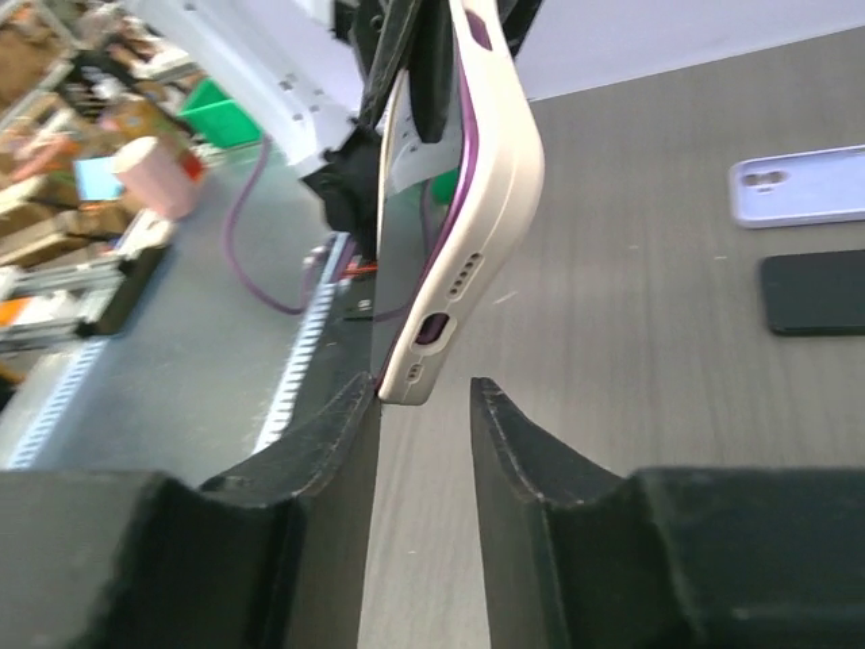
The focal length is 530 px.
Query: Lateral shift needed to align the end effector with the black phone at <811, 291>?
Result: 11.1 in right, more or less.
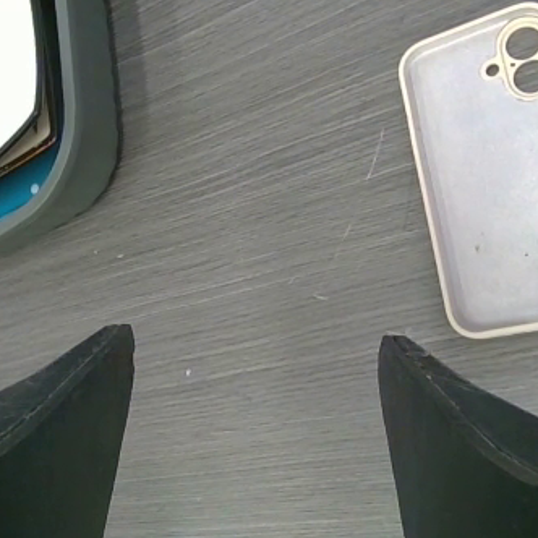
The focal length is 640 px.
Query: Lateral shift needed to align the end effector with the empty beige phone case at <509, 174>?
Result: 4.7 in right, more or less.
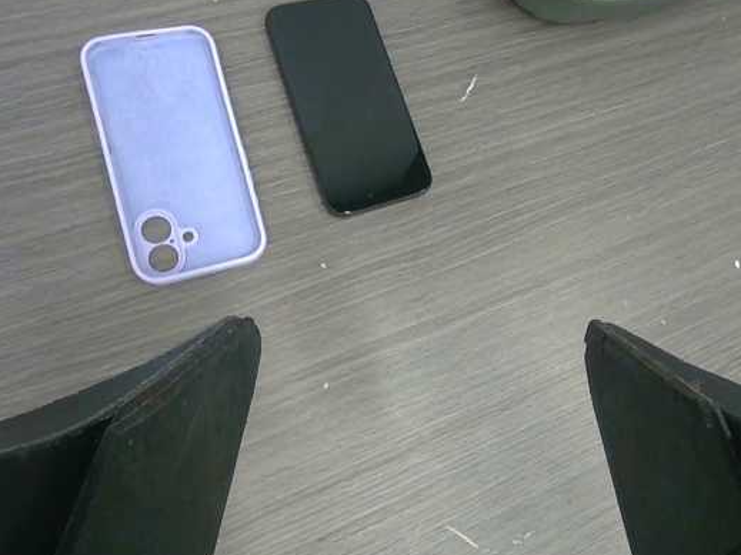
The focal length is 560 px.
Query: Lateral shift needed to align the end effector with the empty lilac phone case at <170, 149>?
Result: 6.0 in left, more or less.
